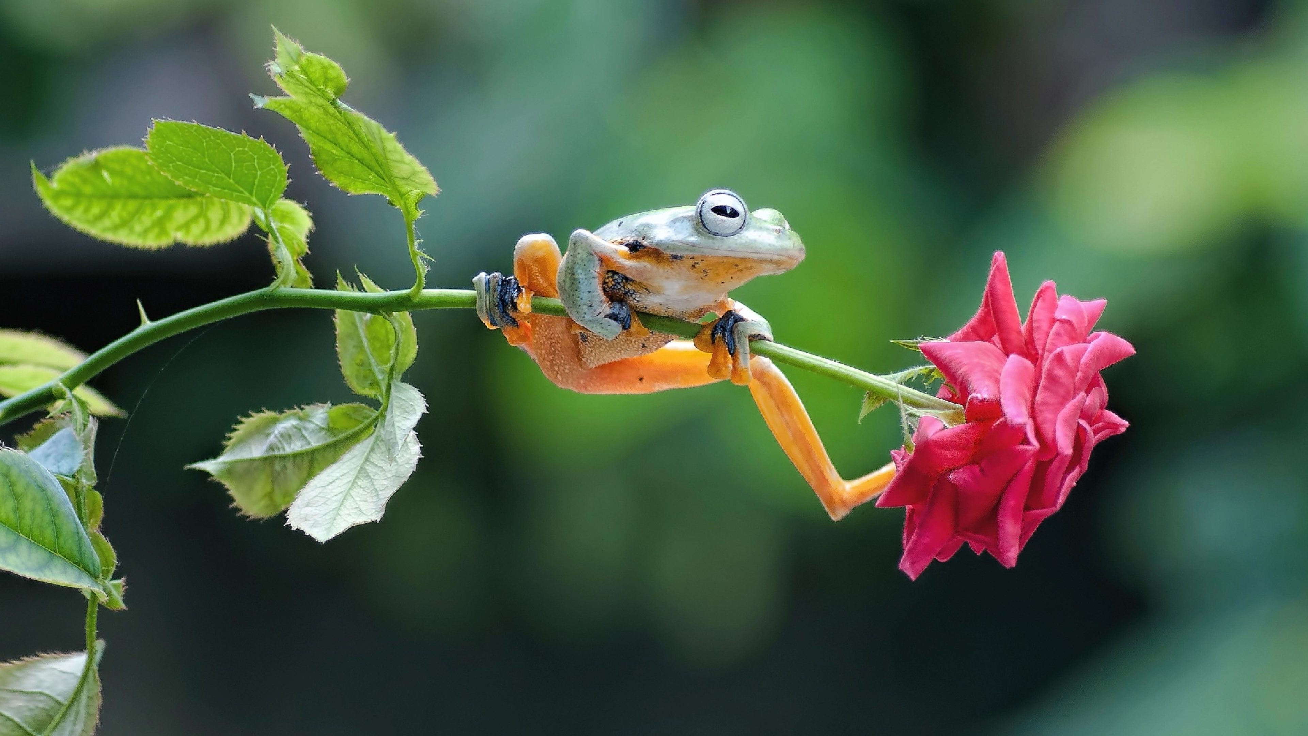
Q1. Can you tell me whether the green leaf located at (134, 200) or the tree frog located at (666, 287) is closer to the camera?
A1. tree frog

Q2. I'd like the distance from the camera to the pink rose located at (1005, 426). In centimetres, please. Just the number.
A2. 21.0

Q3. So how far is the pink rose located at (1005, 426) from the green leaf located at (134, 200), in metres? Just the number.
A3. 0.177

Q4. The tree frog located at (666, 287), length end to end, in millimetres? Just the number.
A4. 74

